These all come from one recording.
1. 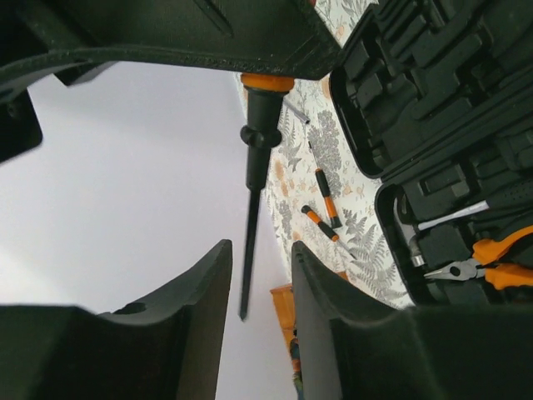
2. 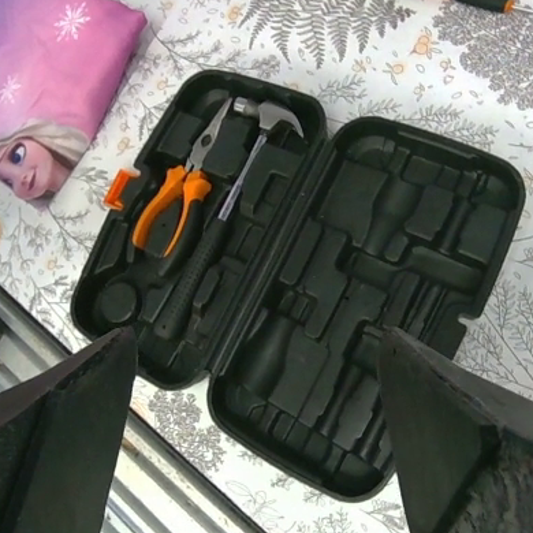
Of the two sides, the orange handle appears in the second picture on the left.
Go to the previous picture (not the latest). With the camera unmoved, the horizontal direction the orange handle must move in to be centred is left.
